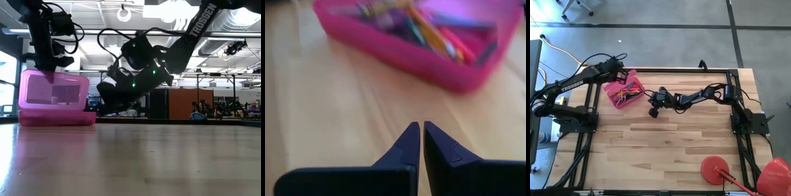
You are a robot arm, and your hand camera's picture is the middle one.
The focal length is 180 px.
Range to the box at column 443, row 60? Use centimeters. Its depth is about 15 centimeters.
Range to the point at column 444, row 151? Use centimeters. Its depth is about 7 centimeters.
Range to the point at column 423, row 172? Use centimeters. Its depth is about 13 centimeters.
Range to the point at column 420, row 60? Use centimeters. Its depth is about 16 centimeters.
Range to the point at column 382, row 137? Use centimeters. Its depth is about 14 centimeters.
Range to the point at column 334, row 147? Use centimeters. Its depth is about 14 centimeters.
